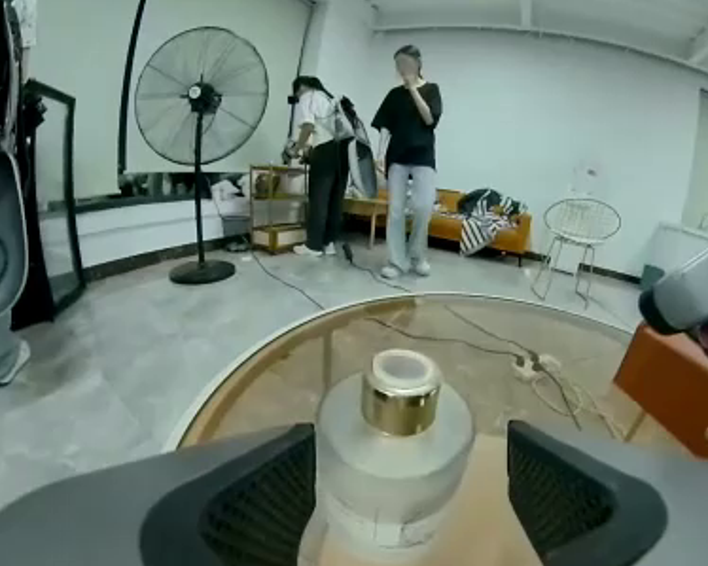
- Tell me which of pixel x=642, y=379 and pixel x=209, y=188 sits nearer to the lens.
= pixel x=642, y=379
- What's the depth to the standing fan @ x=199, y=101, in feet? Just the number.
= 4.6
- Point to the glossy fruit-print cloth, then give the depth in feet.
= not found
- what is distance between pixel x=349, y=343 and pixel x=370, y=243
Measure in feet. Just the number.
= 8.0
